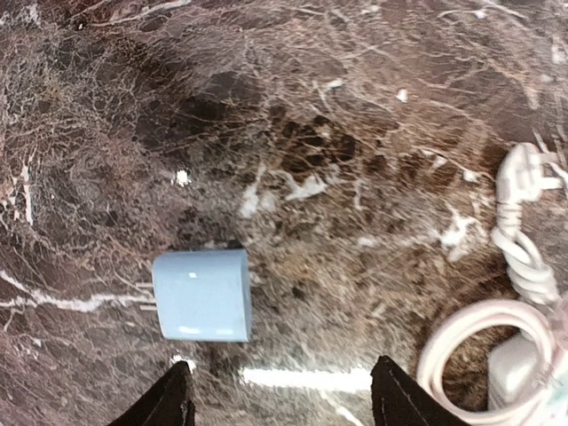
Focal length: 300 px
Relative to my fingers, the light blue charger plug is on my left.
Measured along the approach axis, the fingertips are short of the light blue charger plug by 0.040 metres.
